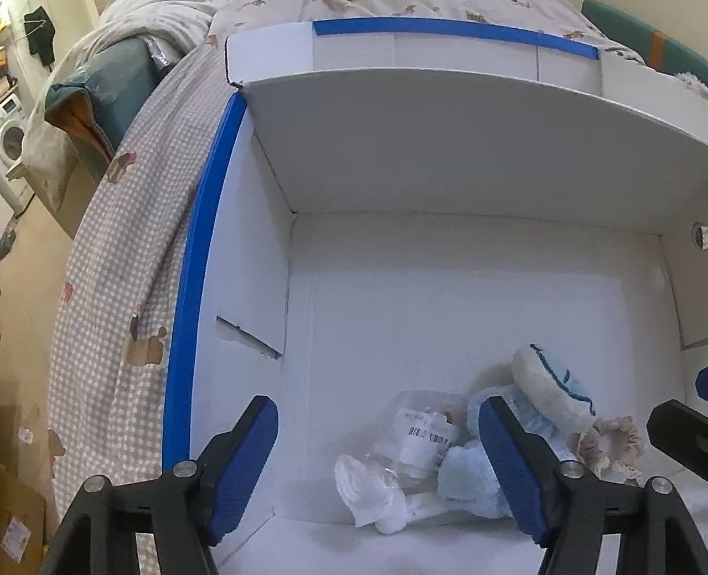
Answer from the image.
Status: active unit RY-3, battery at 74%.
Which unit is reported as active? The active unit is RY-3.
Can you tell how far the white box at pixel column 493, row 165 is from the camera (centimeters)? It's about 18.6 centimeters away.
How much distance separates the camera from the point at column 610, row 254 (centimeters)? 21.8 centimeters or so.
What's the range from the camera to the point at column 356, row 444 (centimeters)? Roughly 19.0 centimeters.
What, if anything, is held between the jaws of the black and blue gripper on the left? The left gripper is not holding anything.
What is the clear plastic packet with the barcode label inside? The clear plastic packet is inside the white cardboard box.
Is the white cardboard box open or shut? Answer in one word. Open
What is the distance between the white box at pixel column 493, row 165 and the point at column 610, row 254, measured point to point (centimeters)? Approximately 13.4 centimeters.
